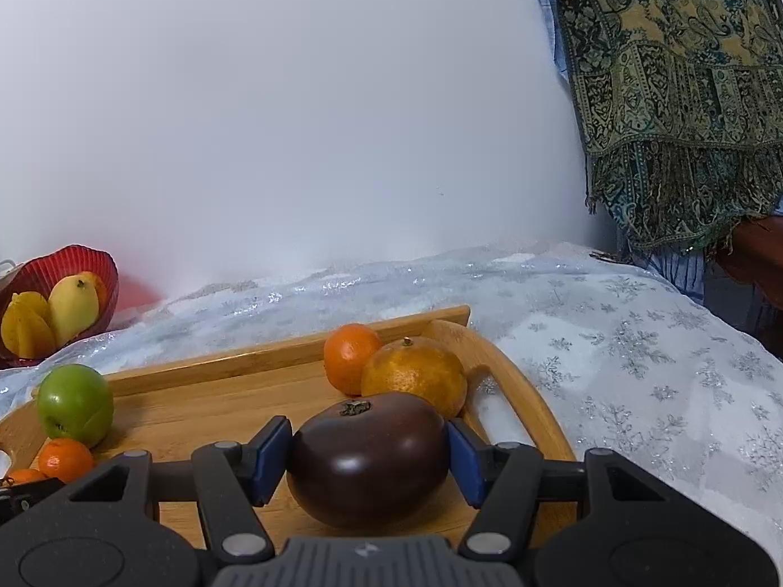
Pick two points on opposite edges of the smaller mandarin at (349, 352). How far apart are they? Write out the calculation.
Actual size ≈ 4.0 cm
Edges: (334, 387), (362, 324)
Size in the image = √((362 − 334)² + (387 − 324)²) = 69 px
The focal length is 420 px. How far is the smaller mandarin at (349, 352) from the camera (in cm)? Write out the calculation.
Distance from the camera = focal length × actual size ÷ size in the image = 420 × 4.0 ÷ 69 = 24.3 cm
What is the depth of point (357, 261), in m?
0.614
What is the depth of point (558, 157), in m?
0.556
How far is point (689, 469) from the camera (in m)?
0.156
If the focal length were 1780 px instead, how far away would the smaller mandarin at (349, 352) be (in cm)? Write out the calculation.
Distance from the camera = focal length × actual size ÷ size in the image = 1780 × 4.0 ÷ 69 = 103.2 cm
